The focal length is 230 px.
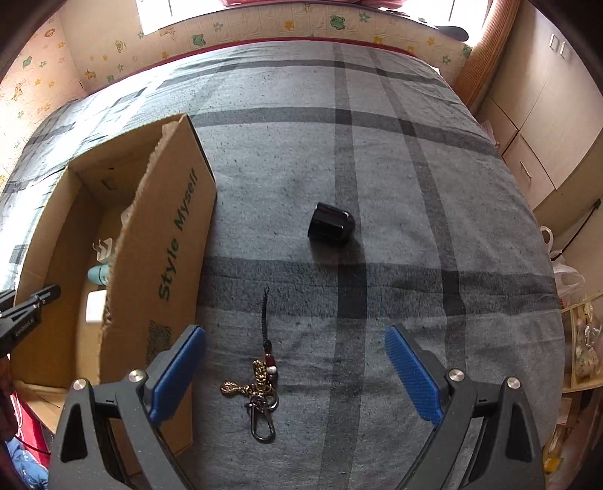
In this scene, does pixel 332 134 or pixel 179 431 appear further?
pixel 332 134

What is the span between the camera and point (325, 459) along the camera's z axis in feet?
0.481

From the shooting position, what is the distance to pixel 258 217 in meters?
0.249

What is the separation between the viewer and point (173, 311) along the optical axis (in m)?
0.163

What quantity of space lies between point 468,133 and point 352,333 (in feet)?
1.500

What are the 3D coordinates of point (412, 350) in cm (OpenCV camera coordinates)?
(4.8, 3.7, 8.4)

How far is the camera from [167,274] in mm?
157

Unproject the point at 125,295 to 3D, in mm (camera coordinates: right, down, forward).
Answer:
(-102, 20, 110)

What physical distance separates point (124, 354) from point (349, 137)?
0.364 meters

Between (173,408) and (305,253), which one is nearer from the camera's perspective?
(173,408)

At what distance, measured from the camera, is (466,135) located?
32.1cm

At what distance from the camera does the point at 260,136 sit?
31.2 cm

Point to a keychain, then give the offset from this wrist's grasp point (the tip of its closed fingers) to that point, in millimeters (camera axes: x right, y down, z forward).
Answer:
(260,388), offset (-33, 74, 50)

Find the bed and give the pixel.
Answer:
[377,158]

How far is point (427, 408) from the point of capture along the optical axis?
60 millimetres

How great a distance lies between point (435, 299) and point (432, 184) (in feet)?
0.535

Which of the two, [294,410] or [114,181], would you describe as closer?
[294,410]

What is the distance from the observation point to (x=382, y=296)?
0.208 metres

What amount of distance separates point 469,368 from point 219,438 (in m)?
0.249

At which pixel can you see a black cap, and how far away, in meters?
(331, 225), 0.211 meters
